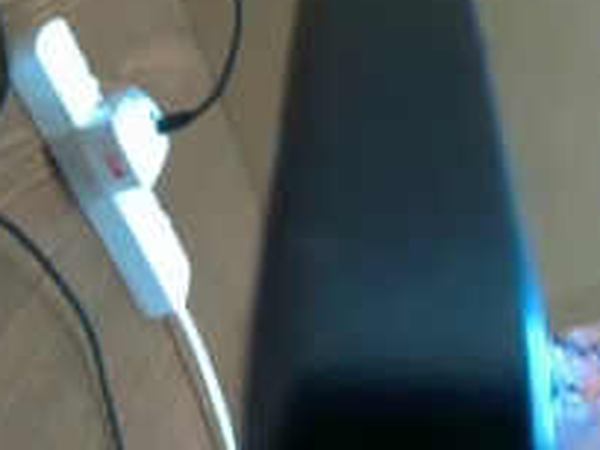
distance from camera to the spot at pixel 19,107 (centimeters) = 55.7
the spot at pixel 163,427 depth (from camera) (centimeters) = 62.4
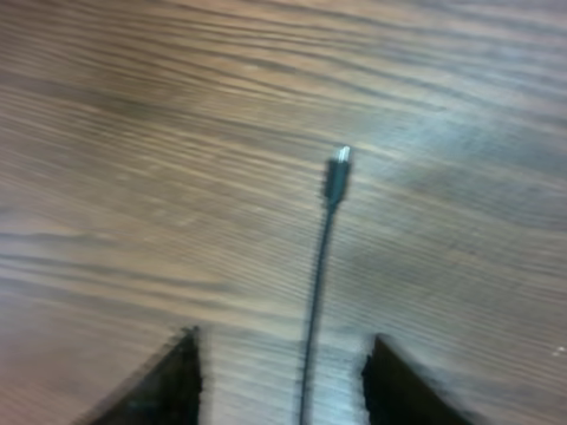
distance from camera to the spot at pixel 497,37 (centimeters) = 16.8
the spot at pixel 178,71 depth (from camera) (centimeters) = 22.2
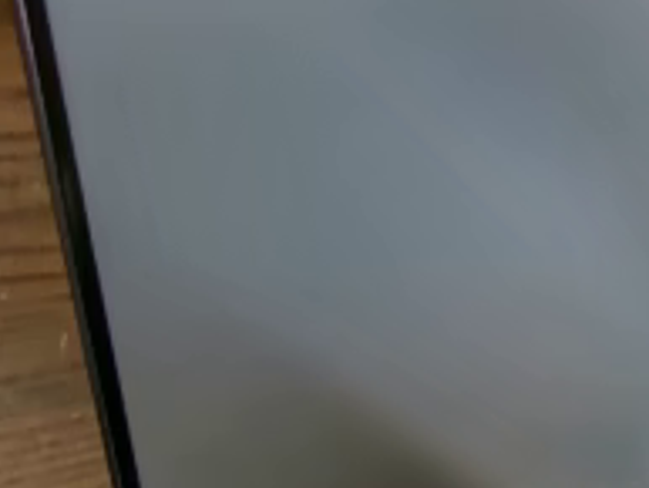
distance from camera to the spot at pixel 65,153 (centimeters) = 7.5
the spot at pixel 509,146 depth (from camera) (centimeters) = 7.1
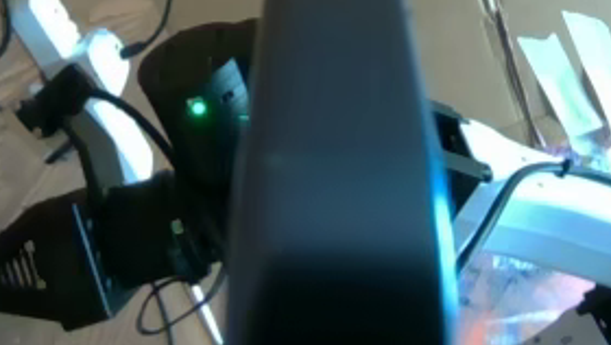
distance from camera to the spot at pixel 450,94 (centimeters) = 102.2
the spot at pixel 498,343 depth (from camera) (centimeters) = 119.5
